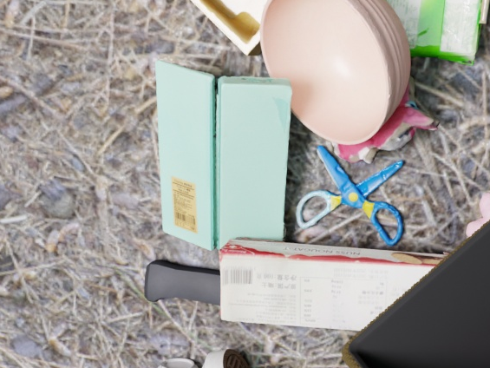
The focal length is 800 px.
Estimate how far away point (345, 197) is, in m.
0.799
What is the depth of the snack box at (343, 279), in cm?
77.5
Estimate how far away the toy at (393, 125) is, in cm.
76.9
